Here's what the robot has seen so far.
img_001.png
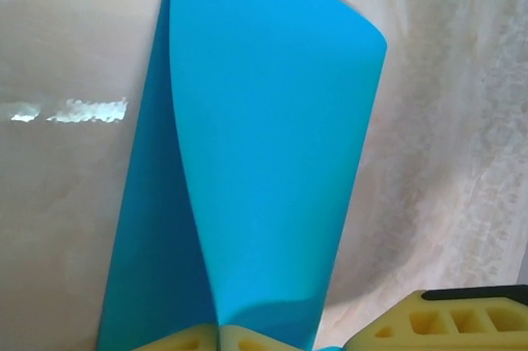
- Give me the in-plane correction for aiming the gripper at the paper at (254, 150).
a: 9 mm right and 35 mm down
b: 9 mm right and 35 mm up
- b
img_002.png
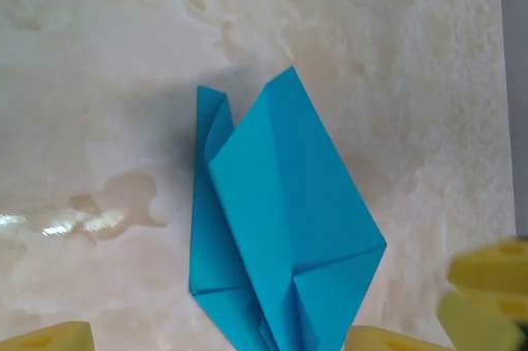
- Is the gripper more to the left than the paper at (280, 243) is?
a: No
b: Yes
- b
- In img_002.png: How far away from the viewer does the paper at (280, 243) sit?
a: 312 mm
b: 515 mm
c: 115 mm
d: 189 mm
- d
